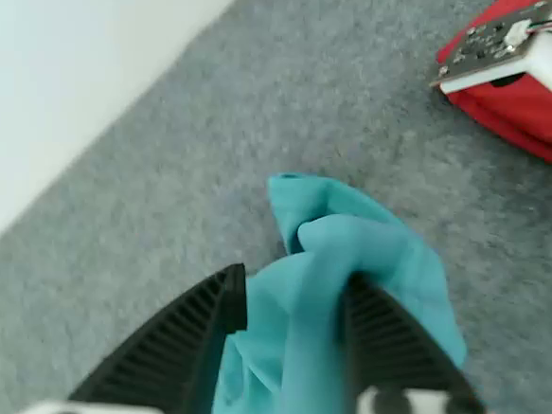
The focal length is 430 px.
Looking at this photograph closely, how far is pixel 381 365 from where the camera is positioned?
3.50 inches

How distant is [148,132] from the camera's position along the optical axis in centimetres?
43.2

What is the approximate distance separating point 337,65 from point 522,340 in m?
0.270

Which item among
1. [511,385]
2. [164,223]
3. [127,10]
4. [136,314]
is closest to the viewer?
[511,385]

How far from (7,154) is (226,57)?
23.4 cm

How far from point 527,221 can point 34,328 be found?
392mm

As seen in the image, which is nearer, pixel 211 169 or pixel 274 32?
pixel 211 169

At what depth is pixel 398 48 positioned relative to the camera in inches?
15.35

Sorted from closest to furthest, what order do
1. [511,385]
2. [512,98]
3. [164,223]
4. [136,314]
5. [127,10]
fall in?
[511,385], [512,98], [136,314], [164,223], [127,10]

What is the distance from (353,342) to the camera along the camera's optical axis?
9.8 cm

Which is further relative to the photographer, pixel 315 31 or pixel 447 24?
pixel 315 31

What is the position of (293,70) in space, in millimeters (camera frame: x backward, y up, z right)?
(-413, 132, 17)

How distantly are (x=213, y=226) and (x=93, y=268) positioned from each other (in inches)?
4.49

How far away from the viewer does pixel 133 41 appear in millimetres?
434

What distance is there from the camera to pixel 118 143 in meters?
0.437

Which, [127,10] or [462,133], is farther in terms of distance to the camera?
[127,10]

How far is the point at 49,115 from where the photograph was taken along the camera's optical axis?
0.407 metres

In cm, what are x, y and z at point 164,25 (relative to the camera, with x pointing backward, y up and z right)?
(-45.2, 19.3, -11.9)

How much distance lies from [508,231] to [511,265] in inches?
0.95

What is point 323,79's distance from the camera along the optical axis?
39.9cm

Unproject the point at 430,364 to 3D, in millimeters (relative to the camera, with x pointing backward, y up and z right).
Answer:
(-87, -32, 31)

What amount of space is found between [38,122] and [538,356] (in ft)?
1.449

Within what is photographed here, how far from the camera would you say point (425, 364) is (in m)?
0.088
